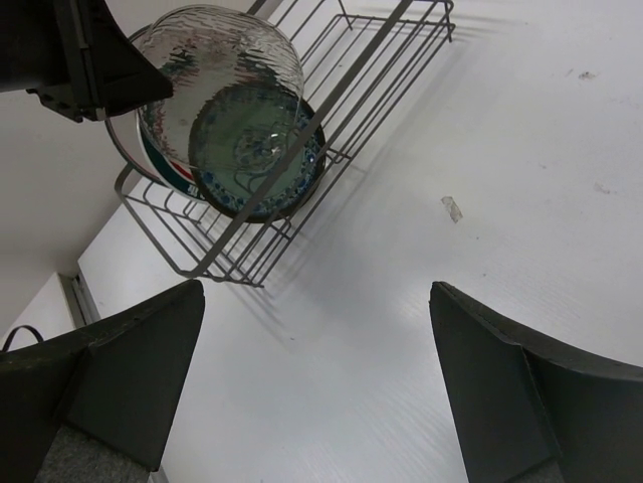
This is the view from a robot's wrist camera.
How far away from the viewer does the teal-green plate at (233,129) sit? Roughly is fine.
16 in
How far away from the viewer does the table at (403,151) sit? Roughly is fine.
17 in
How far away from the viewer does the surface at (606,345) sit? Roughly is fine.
10 in
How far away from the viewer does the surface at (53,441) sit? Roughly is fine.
3 in
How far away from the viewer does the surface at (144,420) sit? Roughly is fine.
4 in
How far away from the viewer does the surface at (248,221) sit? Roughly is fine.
17 in
